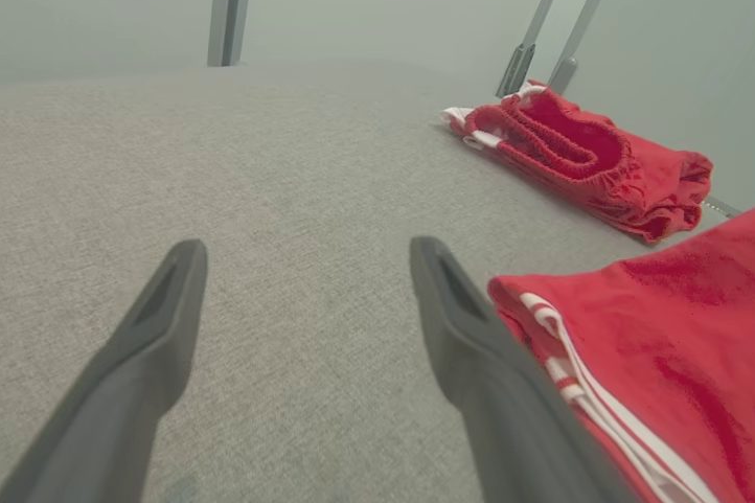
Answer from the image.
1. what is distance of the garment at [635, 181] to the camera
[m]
Approximately 0.346 m.
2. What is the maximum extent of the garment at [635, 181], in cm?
Maybe 16.8 cm.
